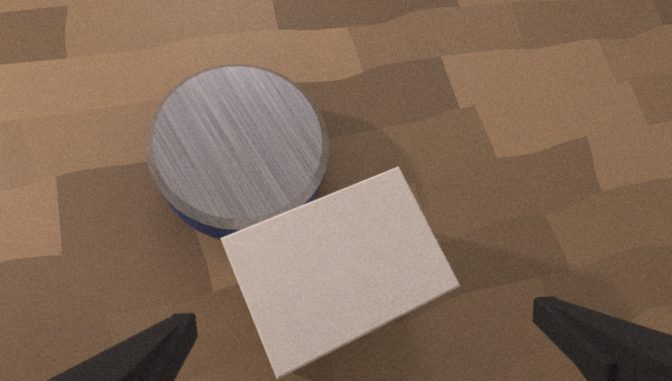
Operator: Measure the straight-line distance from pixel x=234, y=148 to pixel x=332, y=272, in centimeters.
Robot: 8.1
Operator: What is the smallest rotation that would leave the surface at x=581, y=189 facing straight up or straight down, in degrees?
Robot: 0
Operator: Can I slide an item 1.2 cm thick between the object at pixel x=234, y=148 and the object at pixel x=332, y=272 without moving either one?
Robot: nope
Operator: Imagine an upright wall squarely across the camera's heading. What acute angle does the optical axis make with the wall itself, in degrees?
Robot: 20
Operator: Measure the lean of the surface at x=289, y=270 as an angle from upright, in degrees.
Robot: 90
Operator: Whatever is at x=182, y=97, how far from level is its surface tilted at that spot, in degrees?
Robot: 0
